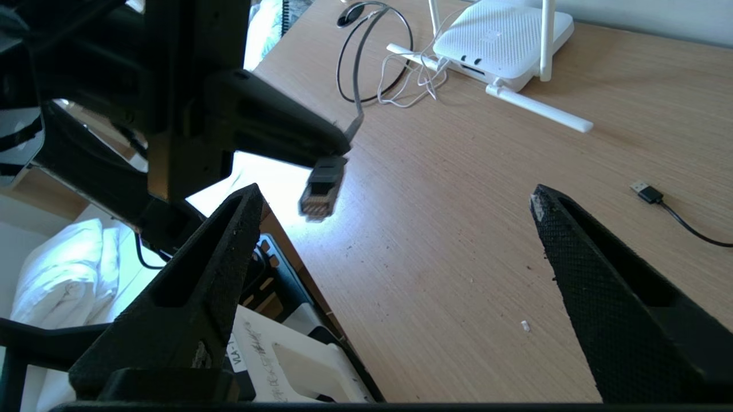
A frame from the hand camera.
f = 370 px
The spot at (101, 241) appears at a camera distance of 156 centimetres.
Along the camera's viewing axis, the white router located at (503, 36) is 56 centimetres out.
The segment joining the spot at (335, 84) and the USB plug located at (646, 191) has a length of 65 centimetres.
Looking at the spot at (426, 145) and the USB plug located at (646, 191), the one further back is the spot at (426, 145).
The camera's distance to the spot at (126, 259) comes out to 149 centimetres.
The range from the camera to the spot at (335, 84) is 85 centimetres.
